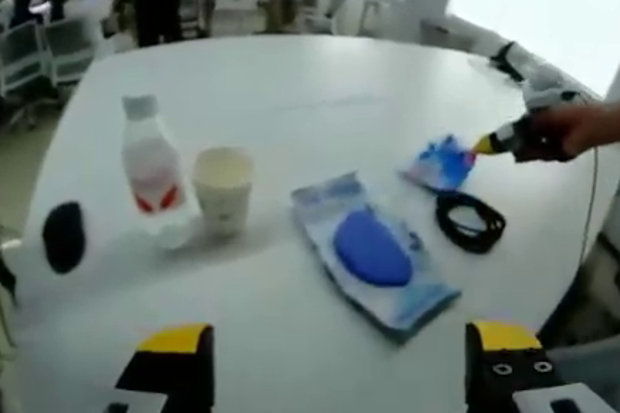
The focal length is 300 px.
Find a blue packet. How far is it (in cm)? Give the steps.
Pixel: (444, 162)
Edges: (421, 150), (464, 181)
Size in the image = √((464 - 421)² + (181 - 150)²) = 53 px
Real size ≈ 9.4 cm
Distance = focal length × real size / size in the image = 300 × 9.4 / 53 = 53.2 cm
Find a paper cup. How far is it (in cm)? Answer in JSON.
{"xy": [222, 185], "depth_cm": 27.3}
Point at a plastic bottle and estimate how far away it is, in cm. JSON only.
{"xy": [148, 162], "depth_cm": 21.8}
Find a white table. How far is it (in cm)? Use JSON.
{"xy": [302, 98], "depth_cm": 62.5}
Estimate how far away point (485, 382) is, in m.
0.067
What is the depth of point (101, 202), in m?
0.314
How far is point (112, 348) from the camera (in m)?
0.197
